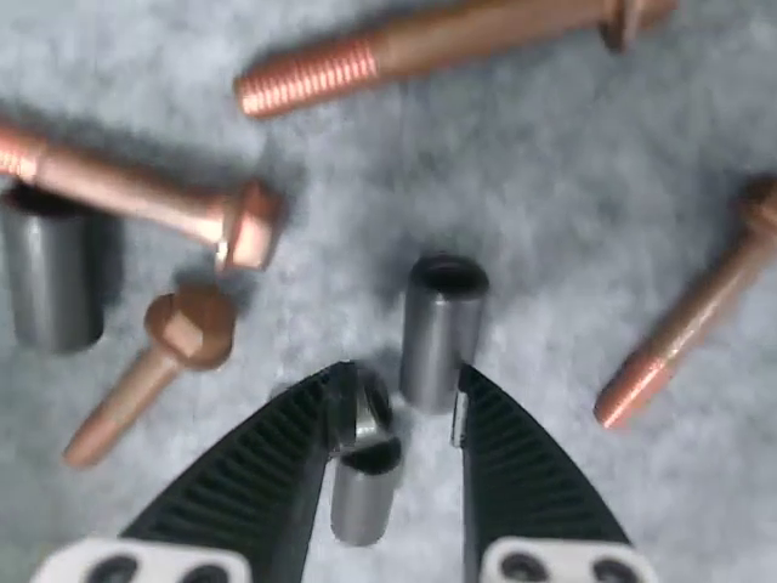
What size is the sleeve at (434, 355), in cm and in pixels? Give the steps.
True span ≈ 4.1 cm
Edges: (425, 411), (452, 255)
Span in the image = √((452 - 425)² + (411 - 255)²) = 158 px
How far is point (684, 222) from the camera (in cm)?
12.0
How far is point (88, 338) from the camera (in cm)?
13.1
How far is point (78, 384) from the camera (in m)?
0.148
